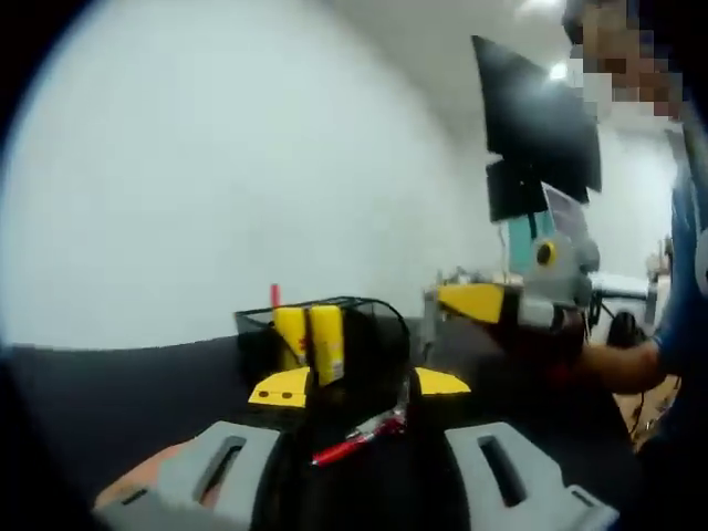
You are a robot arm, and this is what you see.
Depth of point x=329, y=242 from the viewer? Use metres.
0.733 m
Let me know the depth of the red pen at x=341, y=451. Use metres.
0.140 m
what depth is point x=170, y=309 at
Use metres.
0.360 m
Distance between the red pen at x=341, y=451 and point x=496, y=201 please
Use metres.
1.296 m
